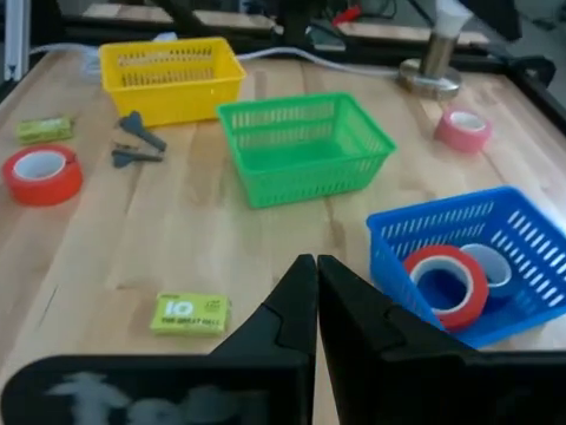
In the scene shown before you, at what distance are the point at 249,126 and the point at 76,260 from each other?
8.26 inches

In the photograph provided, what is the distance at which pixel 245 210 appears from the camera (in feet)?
1.206

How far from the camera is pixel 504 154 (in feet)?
1.555

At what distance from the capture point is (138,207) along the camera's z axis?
1.179 ft

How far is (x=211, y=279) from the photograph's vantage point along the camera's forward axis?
0.311 m

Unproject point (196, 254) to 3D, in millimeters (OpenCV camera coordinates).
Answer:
(-73, 35, 327)

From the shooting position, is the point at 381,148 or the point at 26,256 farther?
the point at 381,148

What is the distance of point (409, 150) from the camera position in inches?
18.18

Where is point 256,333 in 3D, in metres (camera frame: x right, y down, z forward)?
(-0.004, 0.020, 0.064)

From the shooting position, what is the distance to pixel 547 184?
1.431 ft

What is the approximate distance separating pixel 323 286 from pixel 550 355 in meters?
0.055

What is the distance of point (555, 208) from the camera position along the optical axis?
1.341 ft

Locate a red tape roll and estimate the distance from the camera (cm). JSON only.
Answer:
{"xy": [442, 283], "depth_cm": 30.8}

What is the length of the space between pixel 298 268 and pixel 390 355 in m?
0.040

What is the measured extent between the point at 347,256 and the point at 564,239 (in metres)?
0.171

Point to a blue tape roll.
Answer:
(487, 262)

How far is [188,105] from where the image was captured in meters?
0.444

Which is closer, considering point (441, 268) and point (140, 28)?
point (441, 268)
